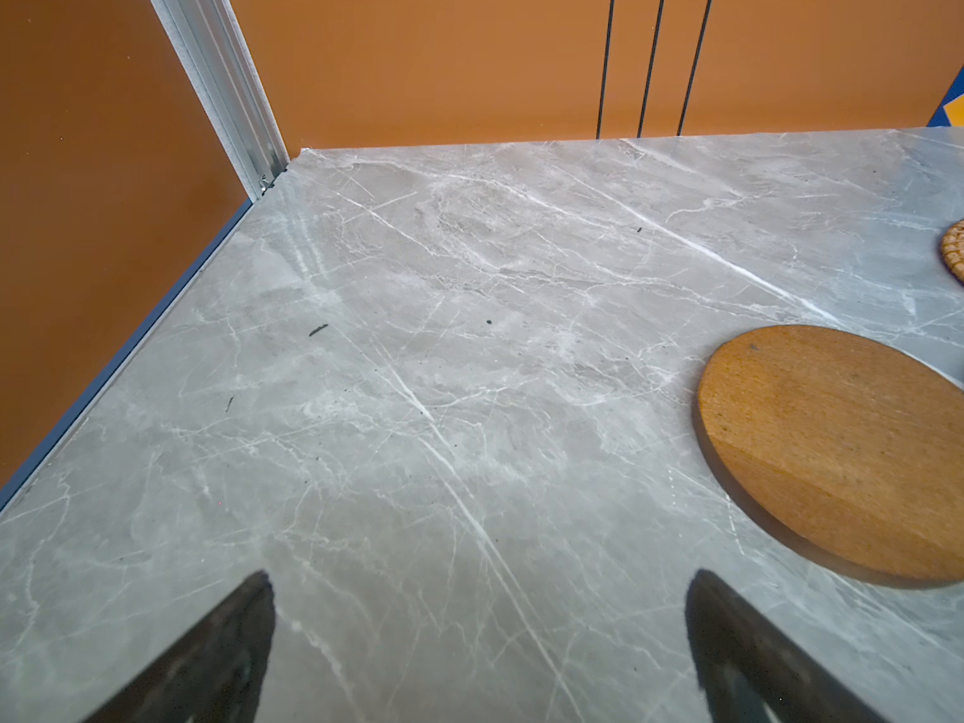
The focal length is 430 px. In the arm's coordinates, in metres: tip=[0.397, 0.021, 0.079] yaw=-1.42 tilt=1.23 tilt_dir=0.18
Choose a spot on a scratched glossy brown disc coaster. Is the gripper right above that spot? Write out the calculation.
Scratched glossy brown disc coaster: pixel (852, 452)
Going straight down, the gripper lands at: (491, 666)
Error right in the image ≈ 0.145 m
Error up in the image ≈ 0.061 m
Image right, in the arm's axes = (cos(yaw), sin(yaw)) = (cos(-1.42), sin(-1.42)) = (0.150, -0.989)
Image up, in the arm's axes = (-sin(yaw), cos(yaw)) = (0.989, 0.150)
Move = error right × image right + error up × image up = 0.145 × (0.150, -0.989) + 0.061 × (0.989, 0.150) = (0.082, -0.134) m
Goal = tip + move = (0.397, 0.021) + (0.082, -0.134) = (0.479, -0.113) m
Length of the move = √(0.082² + (-0.134)²) = 0.157 m
Lined up (within 0.02 m)? 0.157 ≥ 0.02, so no
